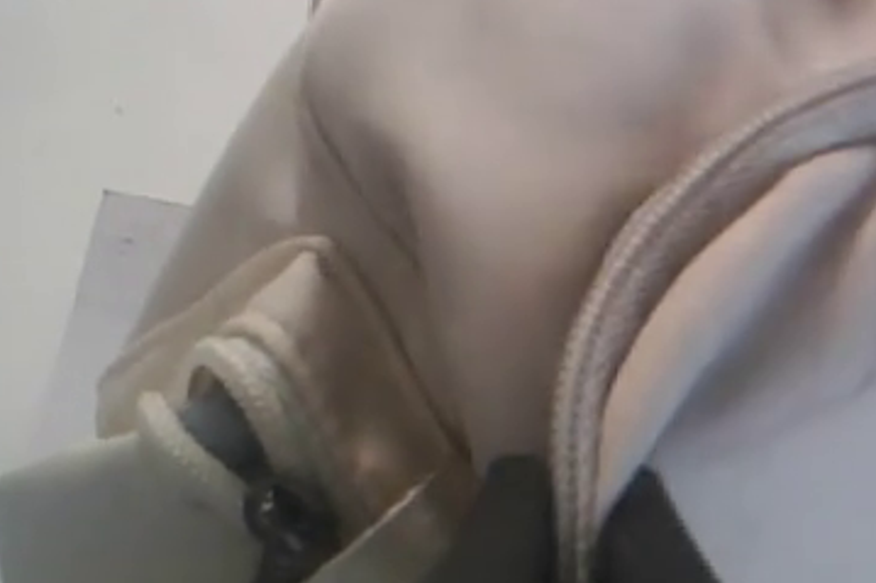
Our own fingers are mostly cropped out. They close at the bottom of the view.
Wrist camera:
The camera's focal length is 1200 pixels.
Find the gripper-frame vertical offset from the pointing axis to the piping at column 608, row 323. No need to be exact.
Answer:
2 cm up
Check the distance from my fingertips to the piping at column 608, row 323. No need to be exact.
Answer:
2 cm
